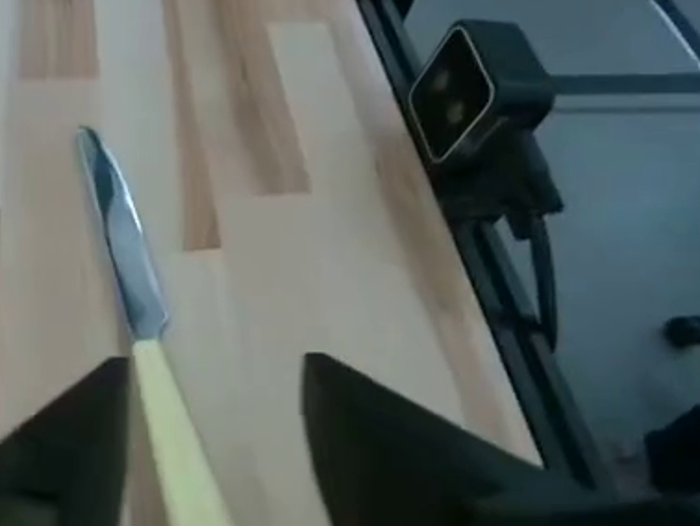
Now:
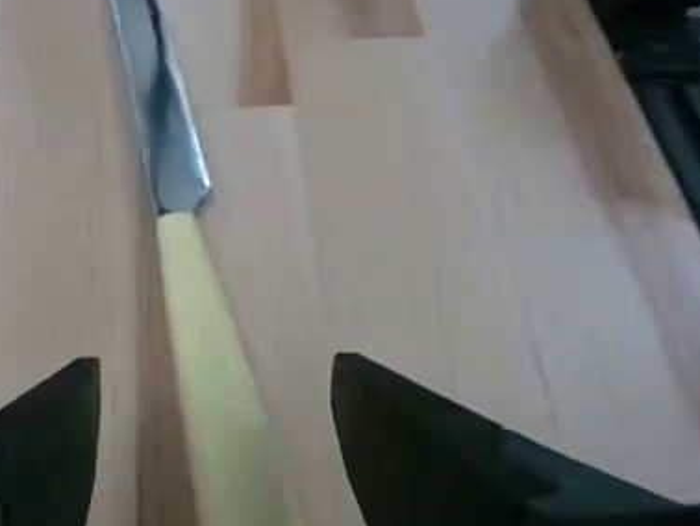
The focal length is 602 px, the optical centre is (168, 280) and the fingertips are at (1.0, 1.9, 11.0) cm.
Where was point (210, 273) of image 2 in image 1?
[173, 384]
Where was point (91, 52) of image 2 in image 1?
[73, 211]
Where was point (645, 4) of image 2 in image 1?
[455, 171]
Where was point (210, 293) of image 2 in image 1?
[174, 400]
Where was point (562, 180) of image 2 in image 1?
[402, 298]
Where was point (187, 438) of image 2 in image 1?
[165, 506]
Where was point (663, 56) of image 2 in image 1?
[471, 205]
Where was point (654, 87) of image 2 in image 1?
[465, 227]
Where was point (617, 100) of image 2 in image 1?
[438, 235]
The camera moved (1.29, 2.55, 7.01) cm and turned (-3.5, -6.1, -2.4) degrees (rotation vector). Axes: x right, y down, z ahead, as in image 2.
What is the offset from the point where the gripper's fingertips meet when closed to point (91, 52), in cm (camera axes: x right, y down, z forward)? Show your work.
Match in image 1: (73, 211)
Lens distortion: small
Without the rotation = (73, 211) rotated by (3.5, 6.1, 2.4) degrees = (141, 172)
Shift in y = 172 − 52 = 120 px
Pixels from centre = 172 − 280 = -108 px
Depth = (focal length × move down − pixels from centre × move ahead) / shift = (602 × 2.55 − (-108) × 7.01) / 120 = (1535.1 − (-757.08)) / 120 = 2292.18 / 120 = 19.1 cm
Right of the camera = (x − centre x) × depth / focal length = (91 − 168) × 19.1 / 602 = -2.4 cm
Down from the camera = (y − centre y) × depth / focal length = (52 − 280) × 19.1 / 602 = -7.2 cm
From the fingertips = (right, down, depth) − fingertips = (-2.4, -7.2, 19.1) − (1.0, 1.9, 11.0) = (-3.4, -9.1, 8.1) cm
Between the fingers? no
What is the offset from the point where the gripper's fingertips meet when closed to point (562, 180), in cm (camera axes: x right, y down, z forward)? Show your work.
Match in image 1: (402, 298)
Lens distortion: small
Without the rotation = (402, 298) rotated by (3.5, 6.1, 2.4) degrees = (479, 273)
Shift in y = 273 − 180 = 93 px
Pixels from centre = 273 − 280 = -7 px
Depth = (focal length × move down − pixels from centre × move ahead) / shift = (602 × 2.55 − (-7) × 7.01) / 93 = (1535.1 − (-49.07)) / 93 = 1584.17 / 93 = 17.0 cm
Right of the camera = (x − centre x) × depth / focal length = (562 − 168) × 17.0 / 602 = 11.1 cm
Down from the camera = (y − centre y) × depth / focal length = (180 − 280) × 17.0 / 602 = -2.8 cm
From the fingertips = (right, down, depth) − fingertips = (11.1, -2.8, 17.0) − (1.0, 1.9, 11.0) = (10.1, -4.7, 6.0) cm
Between the fingers? no
